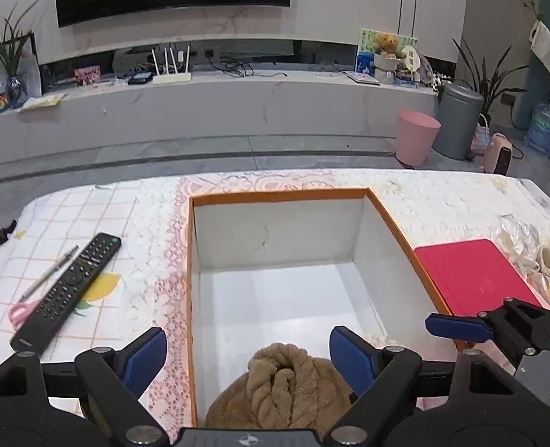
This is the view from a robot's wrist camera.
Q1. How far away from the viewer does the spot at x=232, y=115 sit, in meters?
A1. 1.70 m

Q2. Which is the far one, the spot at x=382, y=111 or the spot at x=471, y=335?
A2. the spot at x=382, y=111

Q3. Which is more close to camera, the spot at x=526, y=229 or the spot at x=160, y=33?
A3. the spot at x=526, y=229

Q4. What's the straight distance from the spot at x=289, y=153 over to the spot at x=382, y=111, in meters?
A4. 0.62 m

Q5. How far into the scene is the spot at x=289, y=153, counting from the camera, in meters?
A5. 1.64 m

